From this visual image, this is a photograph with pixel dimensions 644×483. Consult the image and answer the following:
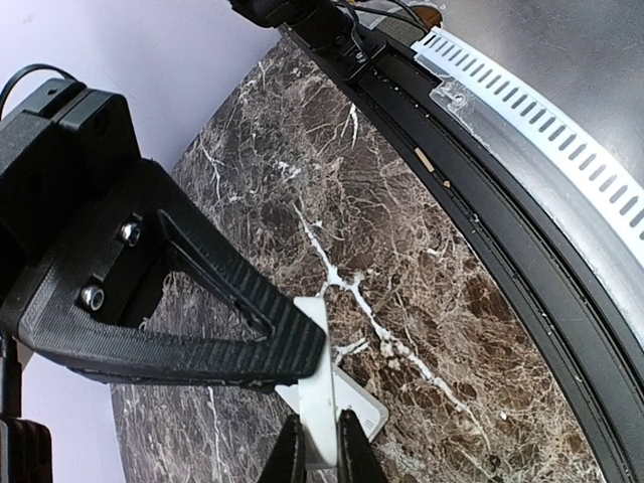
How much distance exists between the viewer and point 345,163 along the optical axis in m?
0.336

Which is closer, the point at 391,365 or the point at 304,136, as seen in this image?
the point at 391,365

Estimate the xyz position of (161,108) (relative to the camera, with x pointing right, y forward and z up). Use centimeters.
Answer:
(-29.8, 59.8, 26.4)

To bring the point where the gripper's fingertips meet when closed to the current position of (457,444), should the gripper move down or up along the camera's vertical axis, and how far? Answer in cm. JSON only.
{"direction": "down", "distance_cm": 8.7}

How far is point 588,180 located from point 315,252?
0.244m

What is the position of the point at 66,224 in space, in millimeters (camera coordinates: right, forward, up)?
(-70, 80, 5)

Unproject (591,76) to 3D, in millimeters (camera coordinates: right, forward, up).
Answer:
(220, 189, 131)

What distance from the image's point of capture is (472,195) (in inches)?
9.56

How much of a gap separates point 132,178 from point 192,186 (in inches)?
18.79

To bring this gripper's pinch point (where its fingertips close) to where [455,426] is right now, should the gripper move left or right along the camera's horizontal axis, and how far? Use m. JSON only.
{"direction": "right", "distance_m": 0.096}

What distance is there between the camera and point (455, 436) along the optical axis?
0.202 m

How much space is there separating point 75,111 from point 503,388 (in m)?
0.260

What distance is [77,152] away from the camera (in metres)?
0.073

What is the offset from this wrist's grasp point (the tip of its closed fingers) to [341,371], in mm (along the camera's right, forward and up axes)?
(21, 177, -52)

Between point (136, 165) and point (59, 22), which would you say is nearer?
point (136, 165)

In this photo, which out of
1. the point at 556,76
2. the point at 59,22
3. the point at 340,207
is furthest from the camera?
the point at 59,22

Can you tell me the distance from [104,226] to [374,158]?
0.881ft

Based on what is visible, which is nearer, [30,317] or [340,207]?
[30,317]

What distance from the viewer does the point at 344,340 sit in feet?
0.930

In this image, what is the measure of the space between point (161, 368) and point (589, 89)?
314 mm

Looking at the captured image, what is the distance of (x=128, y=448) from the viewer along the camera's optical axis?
1.629 feet

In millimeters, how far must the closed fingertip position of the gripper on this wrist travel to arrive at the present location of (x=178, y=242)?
71

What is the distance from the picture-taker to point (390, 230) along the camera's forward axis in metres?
0.283

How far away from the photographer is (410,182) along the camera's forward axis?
0.283 m

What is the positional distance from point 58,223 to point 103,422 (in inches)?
28.18

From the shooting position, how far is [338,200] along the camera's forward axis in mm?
329

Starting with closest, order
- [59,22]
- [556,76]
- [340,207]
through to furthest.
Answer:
[556,76] → [340,207] → [59,22]
